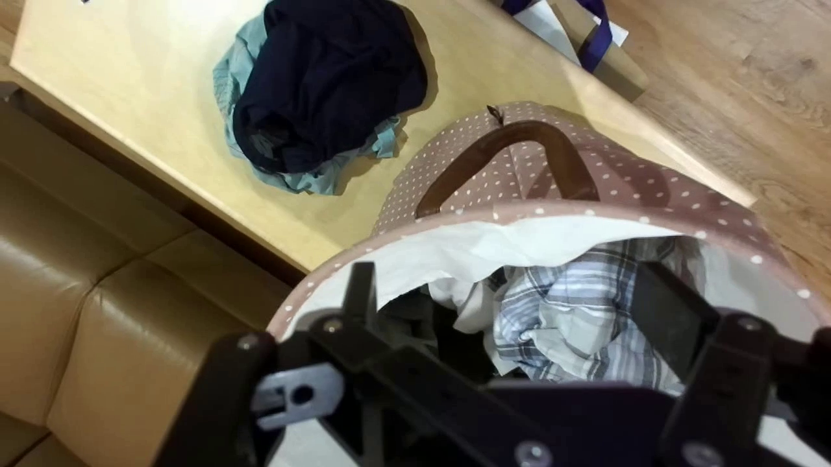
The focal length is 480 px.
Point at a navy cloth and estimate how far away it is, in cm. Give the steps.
Location: (338, 85)
Edge pixels: (246, 86), (426, 86)
Span in the image = 426 - 246 = 180 px
Physical span ≈ 22.5 cm
Distance from the camera = focal length * physical span / span in the image = 480 * 22.5 / 180 = 60.0 cm
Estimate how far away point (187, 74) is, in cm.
73.7
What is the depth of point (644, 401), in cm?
9.3
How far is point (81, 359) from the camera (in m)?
0.959
